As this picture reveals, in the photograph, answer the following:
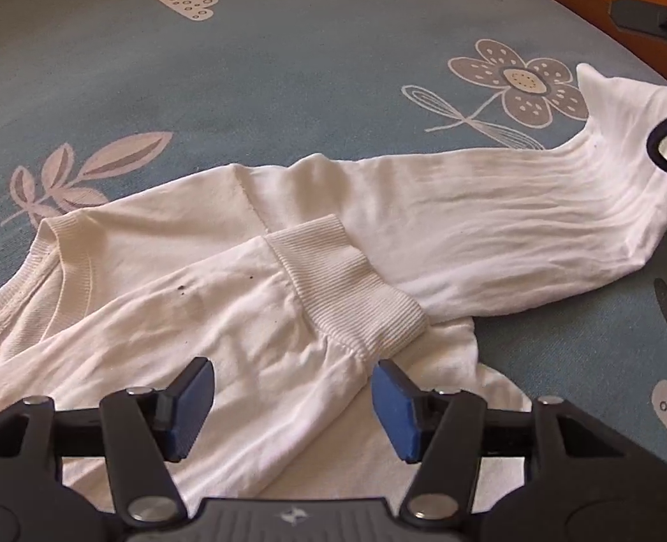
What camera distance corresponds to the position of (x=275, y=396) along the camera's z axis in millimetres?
202

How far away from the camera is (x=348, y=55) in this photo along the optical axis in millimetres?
389

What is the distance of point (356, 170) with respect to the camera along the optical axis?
0.978 ft

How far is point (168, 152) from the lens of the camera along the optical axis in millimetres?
288

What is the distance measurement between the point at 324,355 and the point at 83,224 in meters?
0.15

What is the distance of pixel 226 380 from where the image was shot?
203 millimetres

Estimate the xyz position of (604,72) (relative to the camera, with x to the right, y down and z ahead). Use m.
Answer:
(0.334, -0.234, 0.471)

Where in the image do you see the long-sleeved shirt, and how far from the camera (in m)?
(184, 336), 0.212 m

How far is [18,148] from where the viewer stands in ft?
0.90

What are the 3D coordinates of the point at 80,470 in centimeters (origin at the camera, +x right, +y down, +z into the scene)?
(-10.0, 8.2, 16.0)

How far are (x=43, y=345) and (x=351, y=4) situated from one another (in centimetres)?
44.5

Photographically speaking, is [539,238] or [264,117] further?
[264,117]

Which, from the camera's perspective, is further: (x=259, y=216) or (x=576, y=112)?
(x=576, y=112)

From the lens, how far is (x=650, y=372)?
25.2 cm

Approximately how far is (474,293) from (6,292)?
253 mm

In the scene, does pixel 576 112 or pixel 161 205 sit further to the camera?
pixel 576 112

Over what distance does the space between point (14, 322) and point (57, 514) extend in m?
0.20

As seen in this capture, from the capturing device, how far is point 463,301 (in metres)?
0.24

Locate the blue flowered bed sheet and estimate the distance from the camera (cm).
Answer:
(298, 69), 36.5 cm
